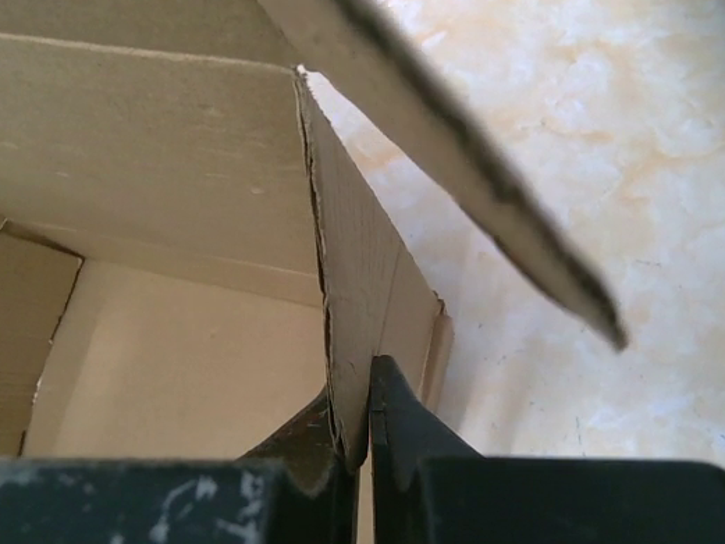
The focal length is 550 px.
[request] The surface at <160, 290> or the surface at <674, 146>: which one is farther away from the camera? Format: JSON
[reply] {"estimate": "surface at <160, 290>"}
[request] The surface at <176, 292> — depth, in millimeters? Format: JSON
[reply] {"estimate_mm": 350}
[request] camera to the surface at <471, 391> distance pls
Give it in millimeters. Format: JSON
[reply] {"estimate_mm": 288}
[request] Depth estimate for the surface at <522, 408>, please. Give it in millimeters. Format: JSON
[reply] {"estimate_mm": 279}
